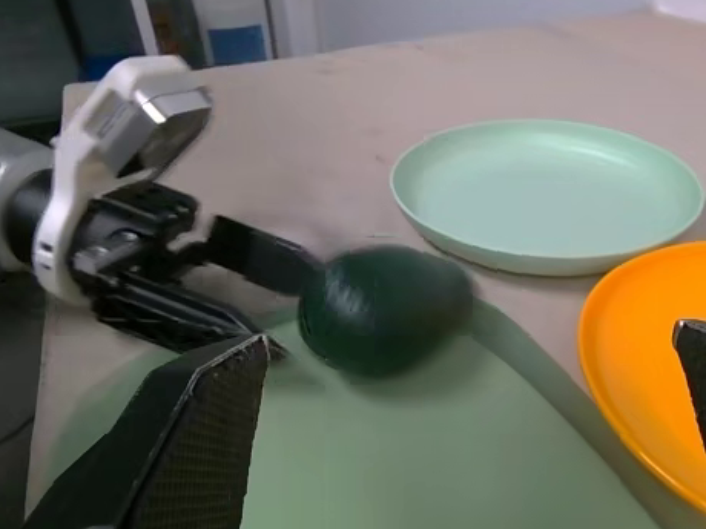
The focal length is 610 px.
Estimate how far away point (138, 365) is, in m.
0.282
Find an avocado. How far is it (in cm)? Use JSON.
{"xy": [381, 307], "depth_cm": 25.0}
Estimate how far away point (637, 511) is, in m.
0.213
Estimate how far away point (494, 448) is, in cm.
23.8
